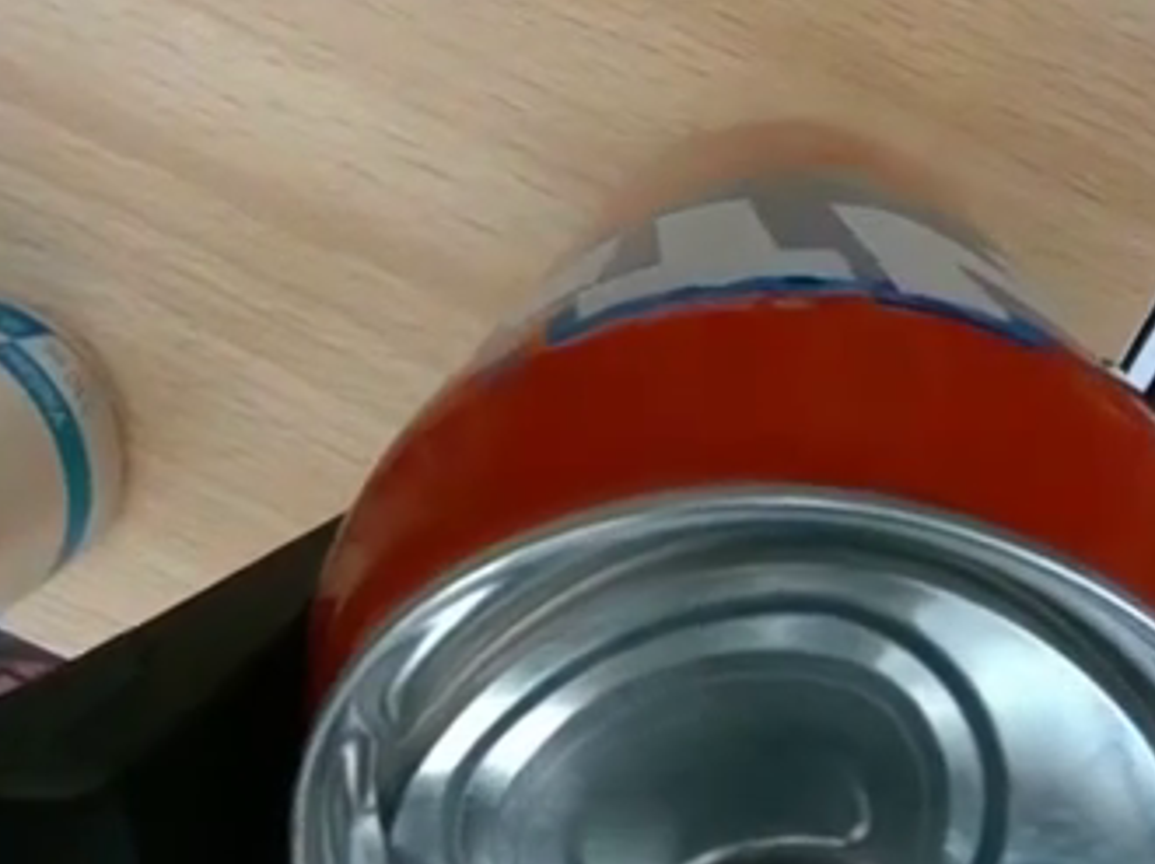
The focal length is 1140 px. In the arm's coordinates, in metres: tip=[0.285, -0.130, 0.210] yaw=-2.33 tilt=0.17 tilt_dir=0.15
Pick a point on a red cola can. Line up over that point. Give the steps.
Red cola can: pixel (803, 634)
Spot straight below the gripper: (758, 540)
Error right in the image ≈ 0.004 m
Error up in the image ≈ 0.013 m (measured parallel to the ground, though from here the point appears below the landing spot)
Image right, in the arm's axes = (cos(yaw), sin(yaw)) = (cos(-2.33), sin(-2.33)) = (-0.688, -0.725)
Image up, in the arm's axes = (-sin(yaw), cos(yaw)) = (0.725, -0.688)
Move = error right × image right + error up × image up = 0.004 × (-0.688, -0.725) + 0.013 × (0.725, -0.688) = (0.007, -0.012) m
New position = tip + move = (0.285, -0.130) + (0.007, -0.012) = (0.292, -0.142) m
Distance to move = √(0.007² + (-0.012)²) = 0.014 m
Already lined up (within 0.02 m)? 0.014 < 0.02, so yes
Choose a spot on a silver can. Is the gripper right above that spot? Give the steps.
Silver can: pixel (771, 722)
Spot straight below the gripper: (758, 540)
Error right in the image ≈ 0.002 m
Error up in the image ≈ 0.008 m (measured parallel to the ground, though from here the point appears below the landing spot)
Image right, in the arm's axes = (cos(yaw), sin(yaw)) = (cos(-2.33), sin(-2.33)) = (-0.688, -0.725)
Image up, in the arm's axes = (-sin(yaw), cos(yaw)) = (0.725, -0.688)
Move = error right × image right + error up × image up = 0.002 × (-0.688, -0.725) + 0.008 × (0.725, -0.688) = (0.004, -0.007) m
New position = tip + move = (0.285, -0.130) + (0.004, -0.007) = (0.289, -0.137) m
Distance to move = √(0.004² + (-0.007)²) = 0.008 m
Lined up (within 0.02 m)? 0.008 < 0.02, so yes
